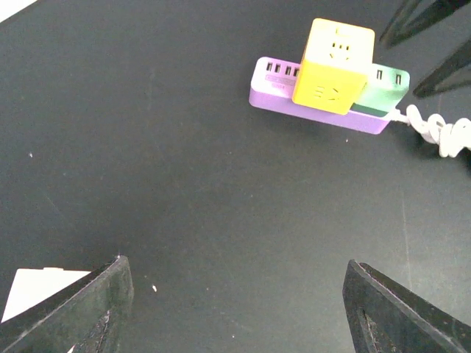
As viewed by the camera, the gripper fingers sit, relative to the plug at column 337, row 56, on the left.
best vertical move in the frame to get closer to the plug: up
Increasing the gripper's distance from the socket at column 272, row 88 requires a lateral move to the left.
